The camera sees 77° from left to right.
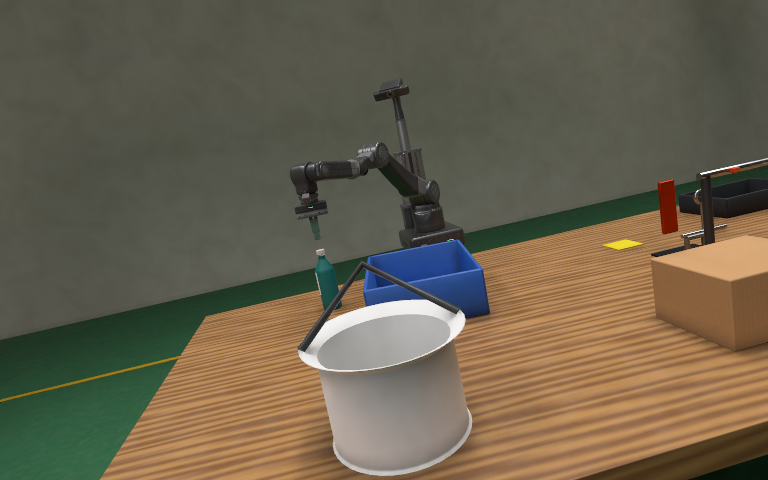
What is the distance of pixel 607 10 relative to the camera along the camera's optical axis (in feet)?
20.40

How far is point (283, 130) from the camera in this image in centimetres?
580.3

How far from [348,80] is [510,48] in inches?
83.21

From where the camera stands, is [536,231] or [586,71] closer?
[536,231]

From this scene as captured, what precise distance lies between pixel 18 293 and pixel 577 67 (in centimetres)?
742.2

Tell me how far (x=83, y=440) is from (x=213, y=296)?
294.8 centimetres

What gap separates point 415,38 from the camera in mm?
5885

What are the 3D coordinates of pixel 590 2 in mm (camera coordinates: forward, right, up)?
(6166, 2656, 3054)

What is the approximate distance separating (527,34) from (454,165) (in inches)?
74.33

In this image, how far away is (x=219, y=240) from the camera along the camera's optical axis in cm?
588.2

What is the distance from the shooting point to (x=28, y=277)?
220.43 inches

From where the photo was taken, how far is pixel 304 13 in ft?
18.50

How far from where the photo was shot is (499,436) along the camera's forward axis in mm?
835

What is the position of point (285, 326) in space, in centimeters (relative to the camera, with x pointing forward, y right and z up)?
(164.1, -33.7, -29.6)

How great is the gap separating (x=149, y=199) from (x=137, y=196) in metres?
0.14

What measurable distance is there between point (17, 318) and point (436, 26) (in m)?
6.11

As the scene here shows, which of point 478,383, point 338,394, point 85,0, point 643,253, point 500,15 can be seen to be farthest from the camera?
point 500,15

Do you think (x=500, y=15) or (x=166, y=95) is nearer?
(x=166, y=95)

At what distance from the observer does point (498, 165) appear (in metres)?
6.30

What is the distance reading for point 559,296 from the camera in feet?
4.65

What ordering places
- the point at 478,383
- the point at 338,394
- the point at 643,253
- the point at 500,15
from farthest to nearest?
the point at 500,15 → the point at 643,253 → the point at 478,383 → the point at 338,394

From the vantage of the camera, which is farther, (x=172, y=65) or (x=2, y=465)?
(x=172, y=65)

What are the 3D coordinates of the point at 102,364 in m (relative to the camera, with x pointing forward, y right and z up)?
(4.060, -2.384, -1.054)
